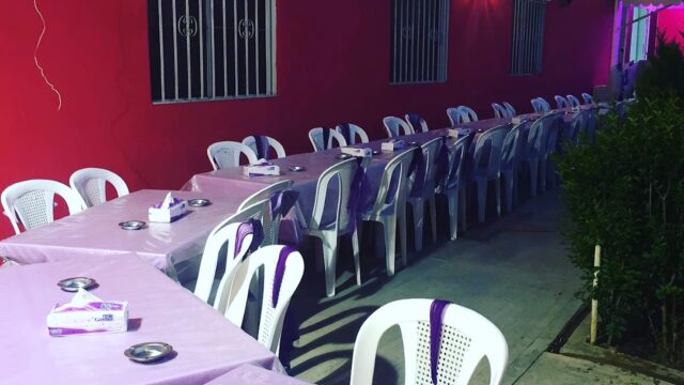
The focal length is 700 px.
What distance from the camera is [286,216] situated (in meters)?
3.92

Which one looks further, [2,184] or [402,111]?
[402,111]

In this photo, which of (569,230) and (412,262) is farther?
(412,262)

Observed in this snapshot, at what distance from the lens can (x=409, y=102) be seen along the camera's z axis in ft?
27.5

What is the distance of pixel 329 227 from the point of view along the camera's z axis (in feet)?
13.4

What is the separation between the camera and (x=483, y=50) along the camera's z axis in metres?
9.97

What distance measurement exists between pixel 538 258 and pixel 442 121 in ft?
14.4

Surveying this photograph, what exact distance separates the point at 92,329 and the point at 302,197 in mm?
2289

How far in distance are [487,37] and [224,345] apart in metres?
8.99

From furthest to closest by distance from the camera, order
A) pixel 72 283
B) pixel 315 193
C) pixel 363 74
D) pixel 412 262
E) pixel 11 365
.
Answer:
pixel 363 74 > pixel 412 262 > pixel 315 193 > pixel 72 283 > pixel 11 365

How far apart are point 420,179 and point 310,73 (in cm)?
230

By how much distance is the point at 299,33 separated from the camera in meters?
6.51

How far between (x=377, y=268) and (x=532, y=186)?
323cm

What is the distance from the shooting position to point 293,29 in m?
6.43

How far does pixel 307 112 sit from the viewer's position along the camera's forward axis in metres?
6.76

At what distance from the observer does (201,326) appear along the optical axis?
186cm

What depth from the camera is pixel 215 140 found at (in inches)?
227

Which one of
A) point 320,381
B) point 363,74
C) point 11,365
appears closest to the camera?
point 11,365

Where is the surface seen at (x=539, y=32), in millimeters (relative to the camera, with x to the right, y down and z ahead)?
(3326, -2695, 11867)

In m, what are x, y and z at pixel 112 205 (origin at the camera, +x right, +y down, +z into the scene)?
(-1.12, 0.07, 3.43)

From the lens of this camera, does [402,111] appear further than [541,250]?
Yes

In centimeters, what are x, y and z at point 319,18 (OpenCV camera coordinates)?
(-22, -166, 673)

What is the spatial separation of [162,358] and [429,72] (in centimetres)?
764
